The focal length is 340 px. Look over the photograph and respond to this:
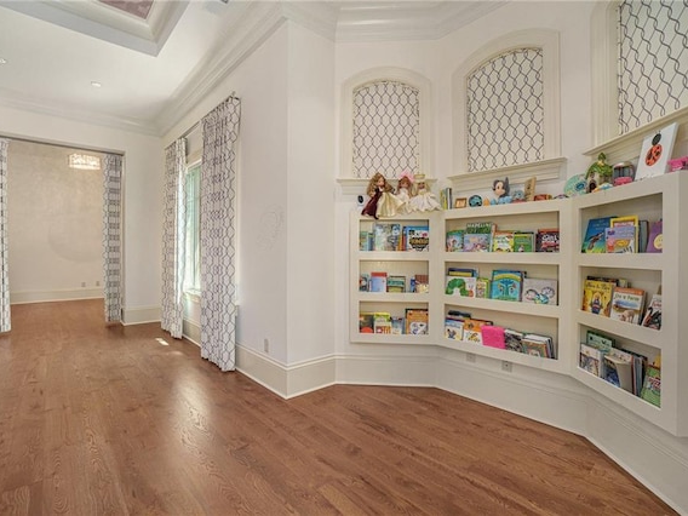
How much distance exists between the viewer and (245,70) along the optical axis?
11.3ft

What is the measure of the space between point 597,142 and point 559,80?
57 centimetres

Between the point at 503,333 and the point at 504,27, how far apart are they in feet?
7.86

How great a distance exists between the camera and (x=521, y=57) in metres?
2.60

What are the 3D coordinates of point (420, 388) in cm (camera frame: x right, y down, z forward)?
(68, 116, 301)

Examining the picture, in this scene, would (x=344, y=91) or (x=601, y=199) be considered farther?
(x=344, y=91)

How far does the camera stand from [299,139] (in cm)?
290

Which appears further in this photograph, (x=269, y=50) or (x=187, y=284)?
(x=187, y=284)

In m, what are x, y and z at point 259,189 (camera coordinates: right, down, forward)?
(-0.80, -0.65, 3.23)

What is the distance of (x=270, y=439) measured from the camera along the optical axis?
219 cm

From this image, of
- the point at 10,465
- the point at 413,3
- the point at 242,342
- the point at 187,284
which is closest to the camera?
the point at 10,465

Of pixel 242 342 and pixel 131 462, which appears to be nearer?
pixel 131 462

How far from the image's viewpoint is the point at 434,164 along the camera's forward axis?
305 cm

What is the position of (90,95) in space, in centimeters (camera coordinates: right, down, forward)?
(-346, -222, 461)

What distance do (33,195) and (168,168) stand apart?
4.88 meters

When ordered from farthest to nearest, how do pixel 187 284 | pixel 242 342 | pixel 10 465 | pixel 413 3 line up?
1. pixel 187 284
2. pixel 242 342
3. pixel 413 3
4. pixel 10 465

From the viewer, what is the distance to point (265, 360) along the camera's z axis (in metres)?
3.07

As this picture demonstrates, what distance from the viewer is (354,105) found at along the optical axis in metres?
3.17

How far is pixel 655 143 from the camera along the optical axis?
1.78 meters

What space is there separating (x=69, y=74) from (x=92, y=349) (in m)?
3.36

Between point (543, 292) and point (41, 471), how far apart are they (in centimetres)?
328

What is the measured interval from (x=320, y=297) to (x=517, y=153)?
6.53ft

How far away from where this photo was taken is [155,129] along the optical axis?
5.70 metres
